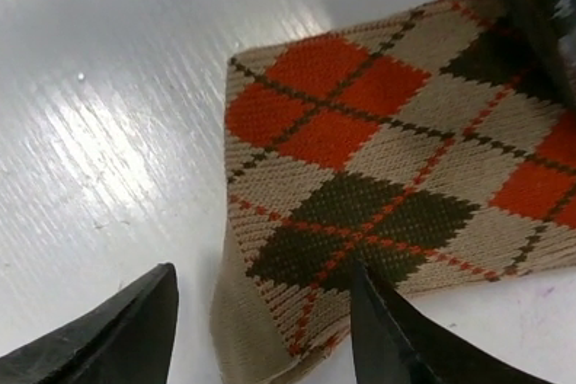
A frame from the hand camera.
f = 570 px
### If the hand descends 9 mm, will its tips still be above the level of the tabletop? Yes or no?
yes

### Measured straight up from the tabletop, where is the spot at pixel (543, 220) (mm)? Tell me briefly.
Its height is 17 mm.

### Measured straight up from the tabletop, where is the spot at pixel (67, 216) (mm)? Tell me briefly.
Its height is 0 mm.

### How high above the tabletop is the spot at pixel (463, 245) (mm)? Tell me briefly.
Its height is 15 mm.

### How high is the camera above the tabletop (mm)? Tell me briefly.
The camera is at 169 mm.

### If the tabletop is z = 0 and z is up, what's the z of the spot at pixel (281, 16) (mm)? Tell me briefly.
It's 0 mm up.

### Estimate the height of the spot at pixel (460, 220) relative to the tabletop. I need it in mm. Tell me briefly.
Its height is 16 mm.

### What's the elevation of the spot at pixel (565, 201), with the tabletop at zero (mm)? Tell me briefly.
Its height is 18 mm.

